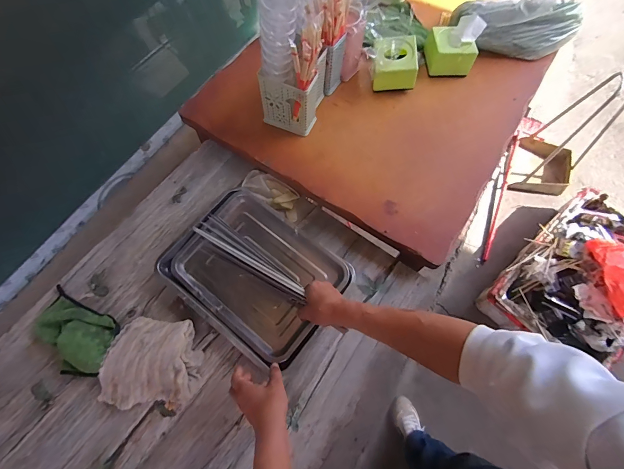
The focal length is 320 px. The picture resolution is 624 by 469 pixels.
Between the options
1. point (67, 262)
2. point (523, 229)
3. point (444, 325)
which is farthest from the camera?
point (523, 229)

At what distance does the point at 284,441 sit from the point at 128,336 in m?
0.395

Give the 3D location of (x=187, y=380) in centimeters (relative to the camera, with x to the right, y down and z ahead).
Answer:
(-24.4, 28.5, 63.5)

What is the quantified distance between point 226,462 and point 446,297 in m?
1.098

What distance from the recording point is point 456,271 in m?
1.458

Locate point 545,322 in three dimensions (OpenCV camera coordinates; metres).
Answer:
(0.869, 0.326, 1.206)

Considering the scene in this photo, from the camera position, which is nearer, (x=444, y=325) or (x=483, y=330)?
(x=483, y=330)

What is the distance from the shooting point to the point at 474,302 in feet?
4.749

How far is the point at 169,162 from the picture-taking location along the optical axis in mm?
1146

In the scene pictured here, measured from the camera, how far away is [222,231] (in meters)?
0.729

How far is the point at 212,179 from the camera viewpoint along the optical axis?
2.753 ft

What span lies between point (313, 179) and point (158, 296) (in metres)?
0.437

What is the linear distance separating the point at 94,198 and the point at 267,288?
0.748 metres

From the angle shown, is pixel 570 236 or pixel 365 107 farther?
pixel 570 236

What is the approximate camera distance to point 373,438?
3.926ft

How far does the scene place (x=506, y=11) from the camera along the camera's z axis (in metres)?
0.850

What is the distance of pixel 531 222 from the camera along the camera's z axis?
4.957 ft

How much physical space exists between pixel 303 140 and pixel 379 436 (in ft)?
3.561

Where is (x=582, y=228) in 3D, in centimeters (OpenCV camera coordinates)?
(110.2, -2.5, 132.0)

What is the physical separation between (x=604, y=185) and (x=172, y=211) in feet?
6.446

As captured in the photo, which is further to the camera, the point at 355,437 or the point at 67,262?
the point at 355,437

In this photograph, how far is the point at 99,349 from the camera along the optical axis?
0.658m

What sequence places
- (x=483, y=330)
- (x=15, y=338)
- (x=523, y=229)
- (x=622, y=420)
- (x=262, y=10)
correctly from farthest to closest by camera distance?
(x=523, y=229) > (x=15, y=338) > (x=262, y=10) > (x=483, y=330) > (x=622, y=420)
